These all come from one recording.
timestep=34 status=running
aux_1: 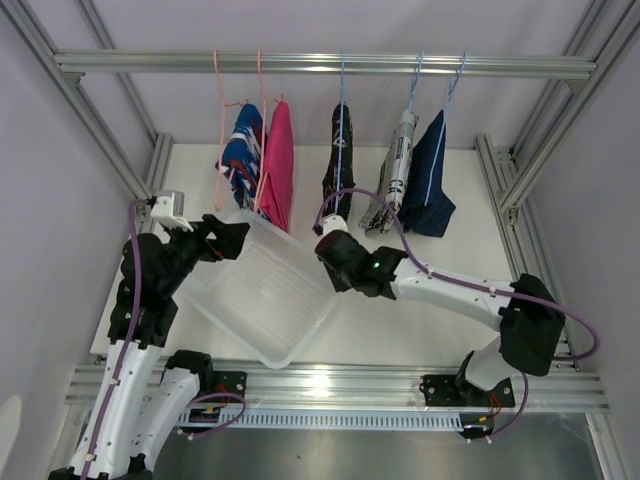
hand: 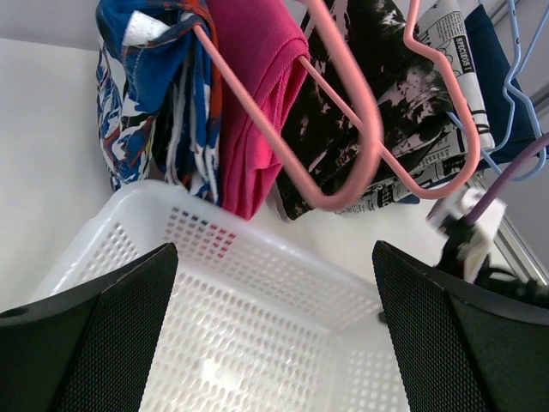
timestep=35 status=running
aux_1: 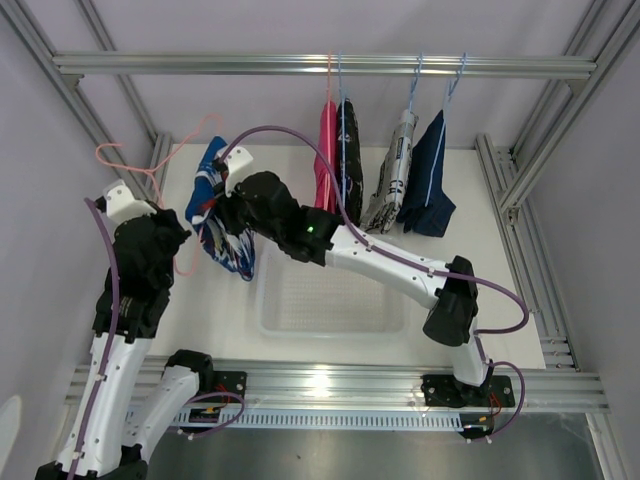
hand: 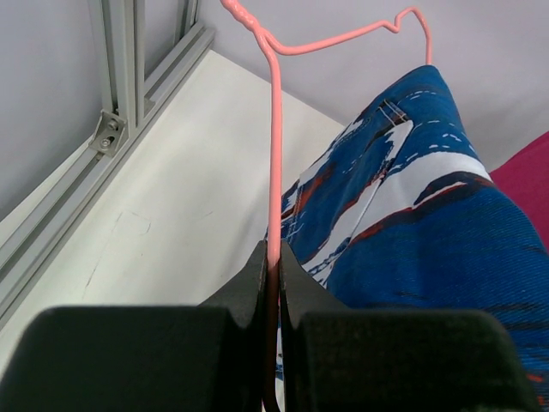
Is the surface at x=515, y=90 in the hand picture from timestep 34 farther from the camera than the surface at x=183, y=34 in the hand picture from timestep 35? No.
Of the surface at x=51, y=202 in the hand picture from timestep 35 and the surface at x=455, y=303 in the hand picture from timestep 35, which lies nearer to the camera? The surface at x=455, y=303 in the hand picture from timestep 35.
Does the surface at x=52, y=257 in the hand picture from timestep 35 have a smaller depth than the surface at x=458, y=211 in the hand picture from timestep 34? No.
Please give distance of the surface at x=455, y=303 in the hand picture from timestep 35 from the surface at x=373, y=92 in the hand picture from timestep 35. 58.5 cm.
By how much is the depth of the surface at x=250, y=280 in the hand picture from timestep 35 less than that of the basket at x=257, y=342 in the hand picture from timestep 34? 31.7 cm.
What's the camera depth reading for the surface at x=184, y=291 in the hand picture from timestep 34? 41.4 cm.
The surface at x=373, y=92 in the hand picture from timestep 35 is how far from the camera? 63.3 cm.
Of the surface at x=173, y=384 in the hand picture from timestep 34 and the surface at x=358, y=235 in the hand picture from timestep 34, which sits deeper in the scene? The surface at x=358, y=235 in the hand picture from timestep 34.
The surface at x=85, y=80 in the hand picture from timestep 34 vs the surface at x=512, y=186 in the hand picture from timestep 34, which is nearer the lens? The surface at x=85, y=80 in the hand picture from timestep 34.
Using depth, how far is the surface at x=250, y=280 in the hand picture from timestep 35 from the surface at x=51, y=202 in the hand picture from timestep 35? 40.1 cm.
